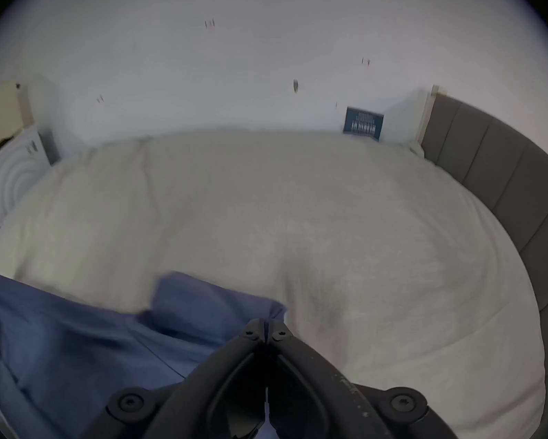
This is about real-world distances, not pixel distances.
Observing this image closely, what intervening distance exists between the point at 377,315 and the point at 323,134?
2.183ft

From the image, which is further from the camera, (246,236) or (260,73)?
(260,73)

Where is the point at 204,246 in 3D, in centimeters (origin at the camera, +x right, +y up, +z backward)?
(-10.0, -3.7, -26.9)

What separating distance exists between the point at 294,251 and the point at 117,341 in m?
0.259

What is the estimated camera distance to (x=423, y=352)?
15.1 centimetres

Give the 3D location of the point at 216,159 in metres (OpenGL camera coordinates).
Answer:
(-0.148, 0.159, -0.485)

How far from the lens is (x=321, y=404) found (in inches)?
1.56

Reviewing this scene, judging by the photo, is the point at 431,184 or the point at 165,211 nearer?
the point at 165,211

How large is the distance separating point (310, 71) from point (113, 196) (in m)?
0.780

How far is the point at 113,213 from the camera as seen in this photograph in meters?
0.318

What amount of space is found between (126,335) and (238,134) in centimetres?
66.0

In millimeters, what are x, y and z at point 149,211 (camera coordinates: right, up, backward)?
(-232, 18, -321)

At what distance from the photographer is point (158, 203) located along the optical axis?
0.340m

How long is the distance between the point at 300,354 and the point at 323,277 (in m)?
0.177

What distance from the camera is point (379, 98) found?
662 millimetres

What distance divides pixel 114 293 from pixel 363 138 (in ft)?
2.916

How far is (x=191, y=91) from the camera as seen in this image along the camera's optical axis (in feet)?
2.202

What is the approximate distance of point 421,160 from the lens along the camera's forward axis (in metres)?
0.592

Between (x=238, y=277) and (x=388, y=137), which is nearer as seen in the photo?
(x=238, y=277)

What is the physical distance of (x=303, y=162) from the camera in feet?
1.559

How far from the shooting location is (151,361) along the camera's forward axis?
142 mm

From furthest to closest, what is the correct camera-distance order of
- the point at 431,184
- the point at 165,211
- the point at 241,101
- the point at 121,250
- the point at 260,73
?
the point at 241,101 → the point at 260,73 → the point at 431,184 → the point at 165,211 → the point at 121,250

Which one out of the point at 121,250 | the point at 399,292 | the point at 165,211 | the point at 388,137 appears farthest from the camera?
the point at 388,137
